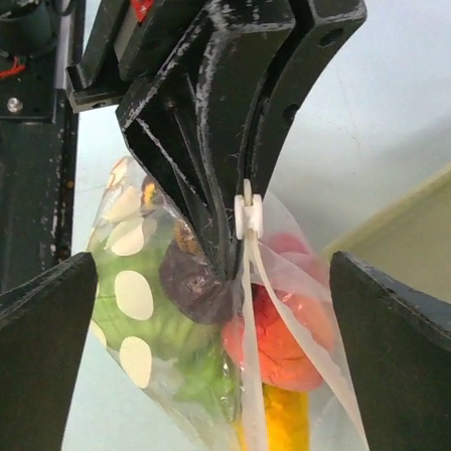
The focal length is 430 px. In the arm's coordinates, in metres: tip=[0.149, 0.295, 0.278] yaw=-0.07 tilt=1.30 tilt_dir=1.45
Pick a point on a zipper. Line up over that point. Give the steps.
Zipper: pixel (249, 216)
Going straight down, the gripper lands at: (193, 297)
Error right in the picture ≈ 0.014 m
Error up in the picture ≈ 0.018 m
Picture right, in the arm's axes = (cos(yaw), sin(yaw)) = (cos(-0.07), sin(-0.07)) = (0.998, -0.070)
Picture up, in the arm's axes = (-sin(yaw), cos(yaw)) = (0.070, 0.998)
Move = error right × picture right + error up × picture up = 0.014 × (0.998, -0.070) + 0.018 × (0.070, 0.998) = (0.015, 0.017) m
Target = tip + move = (0.149, 0.295) + (0.015, 0.017) = (0.164, 0.312) m
Length of the move = √(0.015² + 0.017²) = 0.023 m
Lined up before the move (within 0.02 m)? 0.023 ≥ 0.02, so no
